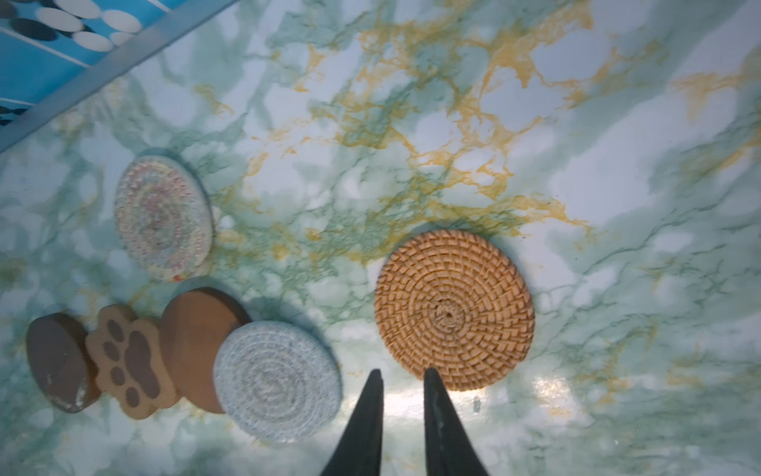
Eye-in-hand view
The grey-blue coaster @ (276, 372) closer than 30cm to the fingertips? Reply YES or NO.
YES
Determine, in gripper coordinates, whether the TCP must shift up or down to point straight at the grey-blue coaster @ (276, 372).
down
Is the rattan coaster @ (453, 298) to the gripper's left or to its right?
right
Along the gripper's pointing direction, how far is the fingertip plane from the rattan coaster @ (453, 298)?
about 8cm
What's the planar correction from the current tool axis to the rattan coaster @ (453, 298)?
right by 4cm, down by 3cm
